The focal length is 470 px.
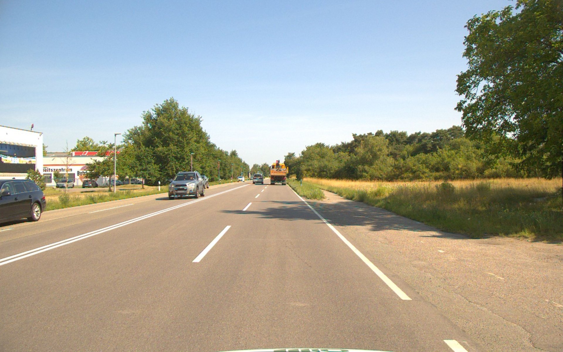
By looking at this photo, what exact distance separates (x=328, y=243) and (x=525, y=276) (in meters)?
4.25

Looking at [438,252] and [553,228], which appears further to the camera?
[553,228]

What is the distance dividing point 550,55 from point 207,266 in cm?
1602

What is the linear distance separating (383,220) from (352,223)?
5.71 ft

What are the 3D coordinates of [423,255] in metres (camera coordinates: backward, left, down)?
(-9.67, -2.81, 1.61)

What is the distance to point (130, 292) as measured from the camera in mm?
6220

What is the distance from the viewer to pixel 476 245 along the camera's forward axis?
11462 mm

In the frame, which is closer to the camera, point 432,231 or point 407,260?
point 407,260

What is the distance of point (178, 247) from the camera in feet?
32.7

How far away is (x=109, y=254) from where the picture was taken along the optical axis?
896 cm

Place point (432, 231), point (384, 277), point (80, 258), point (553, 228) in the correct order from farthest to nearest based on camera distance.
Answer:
1. point (432, 231)
2. point (553, 228)
3. point (80, 258)
4. point (384, 277)

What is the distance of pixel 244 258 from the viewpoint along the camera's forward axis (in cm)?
881

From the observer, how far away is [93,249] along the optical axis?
9546 mm

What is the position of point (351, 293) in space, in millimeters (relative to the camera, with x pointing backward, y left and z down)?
(-6262, -867, 1512)

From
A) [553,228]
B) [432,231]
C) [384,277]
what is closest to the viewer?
[384,277]

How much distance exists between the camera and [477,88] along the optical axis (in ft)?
70.4

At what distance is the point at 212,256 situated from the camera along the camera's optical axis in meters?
8.94

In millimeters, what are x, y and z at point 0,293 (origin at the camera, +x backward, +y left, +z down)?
(-6083, 3669, 1474)

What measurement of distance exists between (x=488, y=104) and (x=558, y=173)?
594 cm

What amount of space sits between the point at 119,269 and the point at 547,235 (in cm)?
1060

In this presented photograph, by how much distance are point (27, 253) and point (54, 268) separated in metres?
1.79

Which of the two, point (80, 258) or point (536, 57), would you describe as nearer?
point (80, 258)

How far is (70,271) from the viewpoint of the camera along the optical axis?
7.49 m
